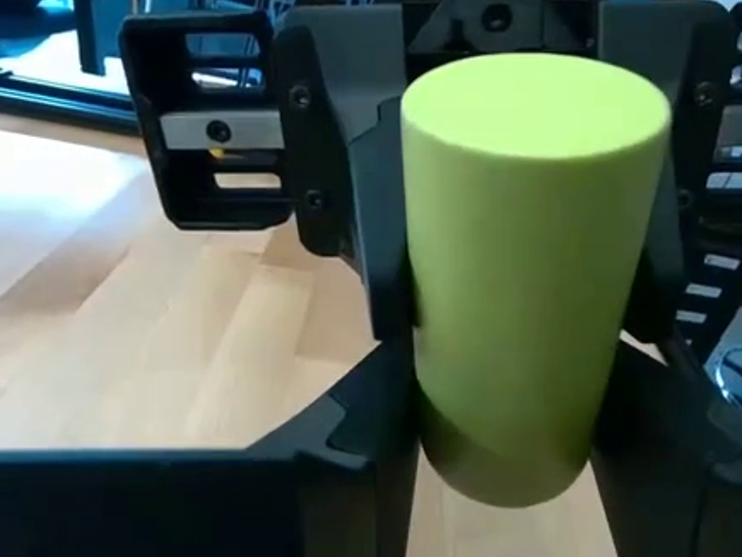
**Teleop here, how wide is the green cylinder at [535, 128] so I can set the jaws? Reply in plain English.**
Width-wise, the green cylinder at [535, 128] comes in at 2.7 cm.

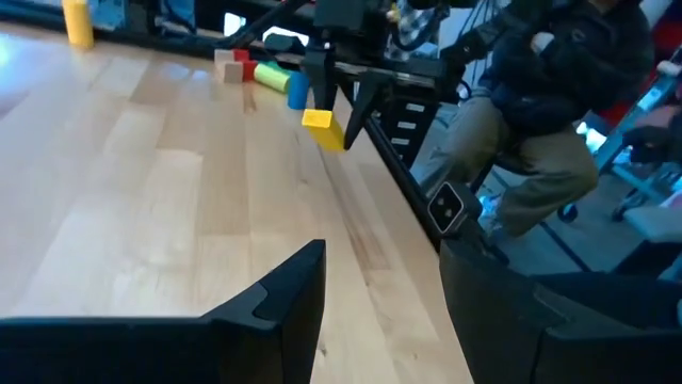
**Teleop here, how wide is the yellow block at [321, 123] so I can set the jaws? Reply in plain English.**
Width-wise, the yellow block at [321, 123] comes in at 2.6 cm.

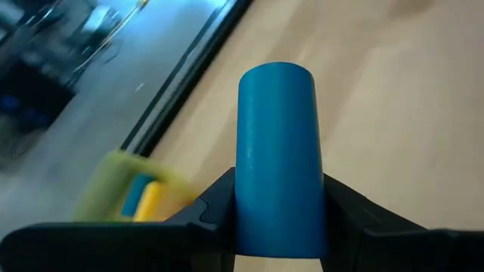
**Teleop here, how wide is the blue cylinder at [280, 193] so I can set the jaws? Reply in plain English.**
Width-wise, the blue cylinder at [280, 193] comes in at 2.9 cm.

